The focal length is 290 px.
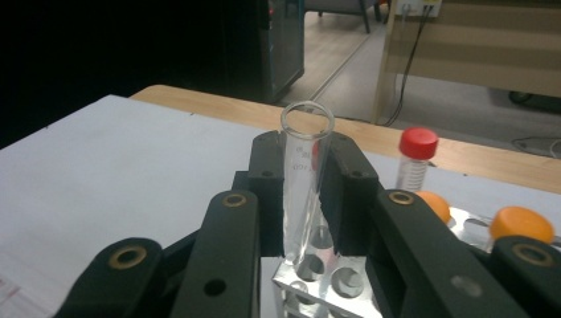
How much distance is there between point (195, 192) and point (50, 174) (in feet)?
0.663

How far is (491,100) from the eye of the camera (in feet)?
6.116

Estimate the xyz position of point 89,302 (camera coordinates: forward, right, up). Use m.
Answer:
(0.048, -0.032, -0.024)

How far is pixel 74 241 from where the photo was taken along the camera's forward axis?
0.286 meters

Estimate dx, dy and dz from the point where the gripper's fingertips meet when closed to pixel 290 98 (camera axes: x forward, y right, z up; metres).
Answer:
(1.872, 0.061, 0.421)

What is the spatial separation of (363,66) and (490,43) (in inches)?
50.18

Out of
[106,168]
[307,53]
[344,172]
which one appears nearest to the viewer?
[344,172]

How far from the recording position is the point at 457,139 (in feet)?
5.055

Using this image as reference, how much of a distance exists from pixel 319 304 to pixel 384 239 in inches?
4.48

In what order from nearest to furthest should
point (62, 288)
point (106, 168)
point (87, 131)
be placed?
point (62, 288) → point (106, 168) → point (87, 131)

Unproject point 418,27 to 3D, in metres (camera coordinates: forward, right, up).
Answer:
(1.232, 0.597, 0.568)

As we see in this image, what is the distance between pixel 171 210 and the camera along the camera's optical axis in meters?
0.314

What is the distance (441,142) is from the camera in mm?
419

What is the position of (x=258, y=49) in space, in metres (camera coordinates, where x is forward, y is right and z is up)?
(1.456, -0.109, 0.553)

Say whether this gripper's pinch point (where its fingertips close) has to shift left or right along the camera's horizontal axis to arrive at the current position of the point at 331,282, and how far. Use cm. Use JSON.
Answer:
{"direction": "right", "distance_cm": 2.1}

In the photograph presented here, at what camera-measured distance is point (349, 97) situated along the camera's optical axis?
198.9 cm

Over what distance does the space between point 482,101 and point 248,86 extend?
1517mm

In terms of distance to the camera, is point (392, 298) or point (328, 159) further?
point (328, 159)

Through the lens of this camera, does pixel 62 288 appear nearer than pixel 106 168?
Yes

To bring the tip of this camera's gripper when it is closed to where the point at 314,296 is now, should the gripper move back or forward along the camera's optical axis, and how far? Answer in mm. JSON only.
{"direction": "forward", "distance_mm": 50}

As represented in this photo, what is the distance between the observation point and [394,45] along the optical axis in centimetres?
134.1

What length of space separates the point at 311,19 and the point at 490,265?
4.114 metres

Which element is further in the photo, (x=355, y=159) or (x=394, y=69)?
(x=394, y=69)

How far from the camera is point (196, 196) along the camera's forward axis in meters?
0.328

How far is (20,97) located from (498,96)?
245.3cm

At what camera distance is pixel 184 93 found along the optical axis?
58.7cm

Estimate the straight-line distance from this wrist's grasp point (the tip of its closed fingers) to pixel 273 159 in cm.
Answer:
2.8
